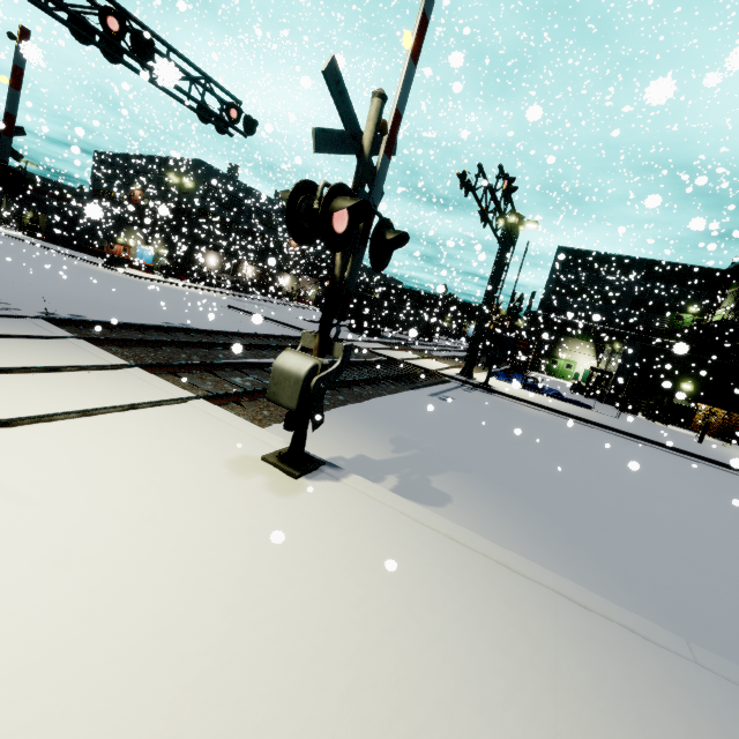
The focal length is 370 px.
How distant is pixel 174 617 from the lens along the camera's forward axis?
2.71 m

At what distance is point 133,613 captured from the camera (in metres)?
2.66

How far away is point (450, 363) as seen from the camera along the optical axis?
28156 millimetres

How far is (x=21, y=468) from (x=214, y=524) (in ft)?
7.04

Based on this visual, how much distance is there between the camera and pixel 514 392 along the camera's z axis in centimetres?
2053

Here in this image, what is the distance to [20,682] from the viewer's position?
211 centimetres

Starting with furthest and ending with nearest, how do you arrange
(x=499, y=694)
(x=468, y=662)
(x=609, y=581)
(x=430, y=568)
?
(x=609, y=581)
(x=430, y=568)
(x=468, y=662)
(x=499, y=694)

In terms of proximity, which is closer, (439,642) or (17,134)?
(439,642)

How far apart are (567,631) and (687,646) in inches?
54.3

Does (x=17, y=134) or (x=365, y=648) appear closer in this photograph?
(x=365, y=648)

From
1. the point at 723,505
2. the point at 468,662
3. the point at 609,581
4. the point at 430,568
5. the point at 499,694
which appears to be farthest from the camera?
the point at 723,505

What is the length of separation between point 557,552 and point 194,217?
5087 cm

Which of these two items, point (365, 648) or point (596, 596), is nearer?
point (365, 648)

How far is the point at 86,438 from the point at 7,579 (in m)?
2.42

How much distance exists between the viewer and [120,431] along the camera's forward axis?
5180mm

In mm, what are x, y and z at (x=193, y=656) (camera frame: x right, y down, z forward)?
(-1177, 1917, 2469)

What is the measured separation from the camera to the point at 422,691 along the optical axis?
2.64 meters

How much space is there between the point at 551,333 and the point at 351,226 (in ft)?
150

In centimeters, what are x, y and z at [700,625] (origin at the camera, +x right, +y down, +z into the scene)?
(418, 323, 467)

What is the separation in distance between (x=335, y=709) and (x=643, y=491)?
10.3 m

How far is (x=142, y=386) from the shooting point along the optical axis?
709 cm

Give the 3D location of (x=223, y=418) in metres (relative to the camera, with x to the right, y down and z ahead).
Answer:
(-2.56, 0.86, 6.46)

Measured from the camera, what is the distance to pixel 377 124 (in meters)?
4.70
